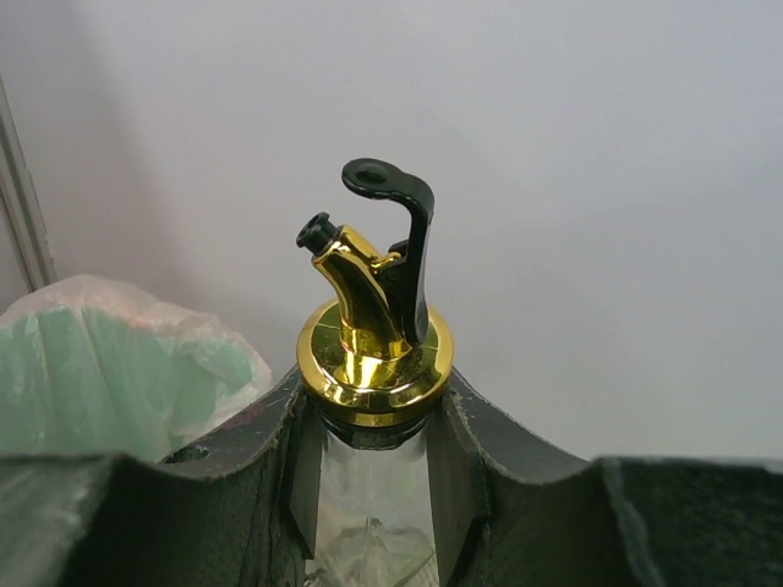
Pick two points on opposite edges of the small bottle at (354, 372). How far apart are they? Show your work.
Real size ~ 3.3 cm
Opposite edges: (301, 372), (449, 372)
Size in pixels = 449 - 301 = 148 px
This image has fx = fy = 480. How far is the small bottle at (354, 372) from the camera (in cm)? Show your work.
Depth = focal length * real size / size in pixels = 480 * 3.3 / 148 = 10.7 cm
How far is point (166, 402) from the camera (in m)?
0.397
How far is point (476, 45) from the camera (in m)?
0.329
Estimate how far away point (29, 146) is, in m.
0.587
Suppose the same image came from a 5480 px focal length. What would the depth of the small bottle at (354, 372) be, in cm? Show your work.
Depth = focal length * real size / size in pixels = 5480 * 3.3 / 148 = 122.2 cm
